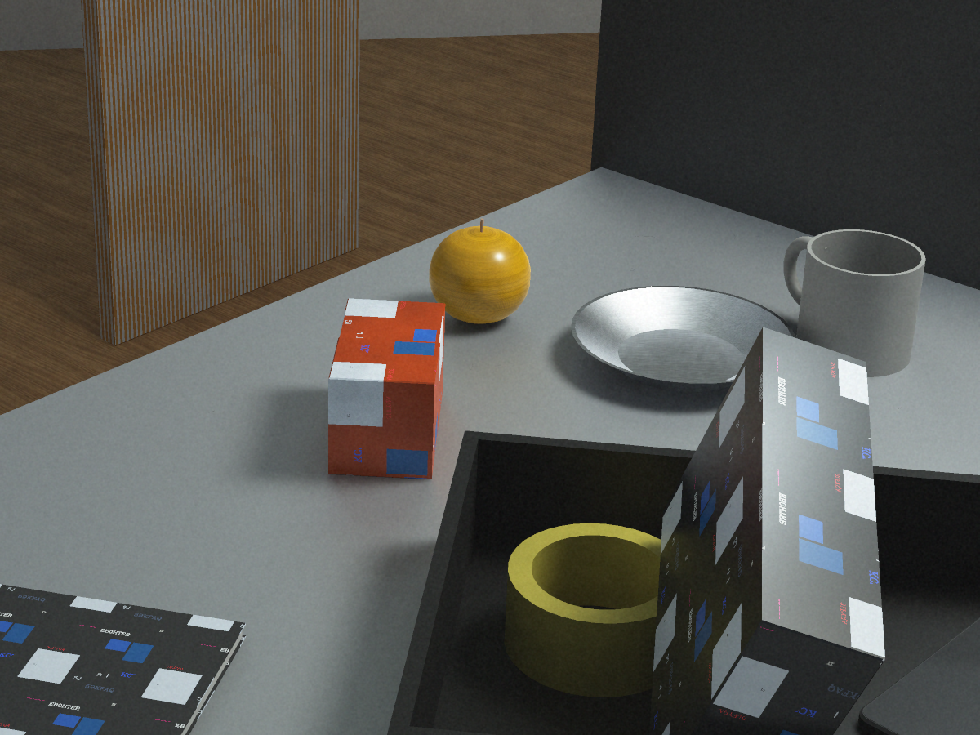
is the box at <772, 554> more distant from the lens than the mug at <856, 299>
Nope.
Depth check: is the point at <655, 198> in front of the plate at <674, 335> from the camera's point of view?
Nope.
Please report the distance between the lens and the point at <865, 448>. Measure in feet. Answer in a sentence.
The depth is 3 ft.
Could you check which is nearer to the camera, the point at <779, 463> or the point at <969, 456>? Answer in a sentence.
The point at <779, 463> is nearer.
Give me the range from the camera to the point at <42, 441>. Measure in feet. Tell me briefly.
4 ft or so.
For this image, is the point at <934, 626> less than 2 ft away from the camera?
Nope.
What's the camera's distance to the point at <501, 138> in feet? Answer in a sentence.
The point at <501, 138> sits about 13 ft away.
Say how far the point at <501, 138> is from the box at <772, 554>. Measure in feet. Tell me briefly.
10 ft or so.
